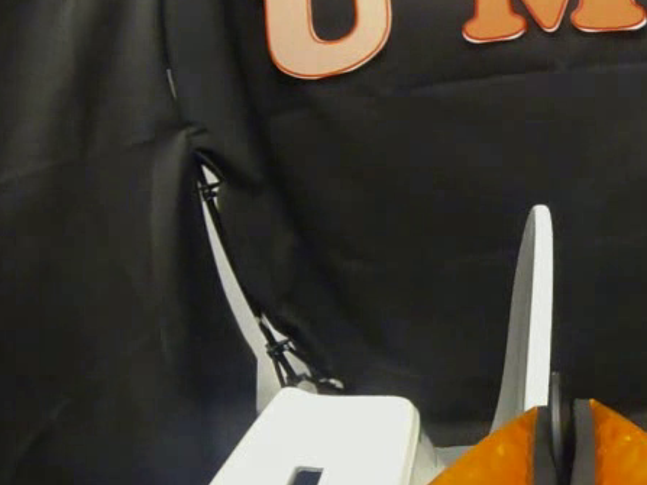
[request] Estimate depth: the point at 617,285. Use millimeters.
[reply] 1009 millimeters.
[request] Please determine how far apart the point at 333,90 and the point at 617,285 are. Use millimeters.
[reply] 916 millimeters.
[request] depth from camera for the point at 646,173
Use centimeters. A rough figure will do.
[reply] 86 centimeters.
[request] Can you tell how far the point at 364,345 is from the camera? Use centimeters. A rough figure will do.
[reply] 144 centimeters.
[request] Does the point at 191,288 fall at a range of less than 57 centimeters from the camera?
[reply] No.
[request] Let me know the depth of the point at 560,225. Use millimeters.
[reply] 1000 millimeters.
